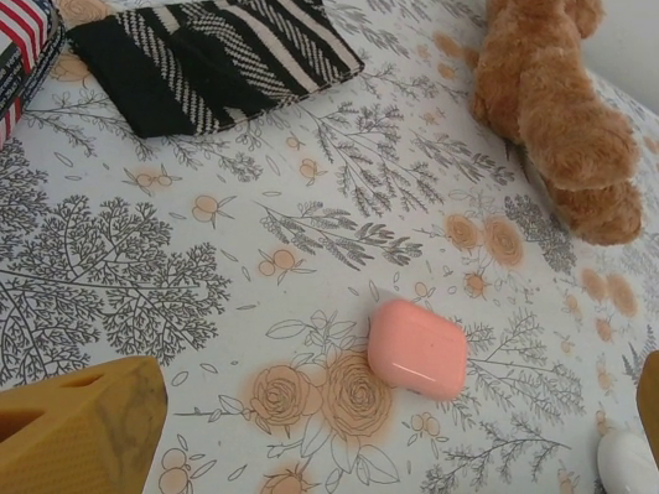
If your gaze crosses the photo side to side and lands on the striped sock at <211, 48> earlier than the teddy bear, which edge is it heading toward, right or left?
right
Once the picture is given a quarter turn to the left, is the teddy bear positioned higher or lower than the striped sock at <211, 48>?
higher
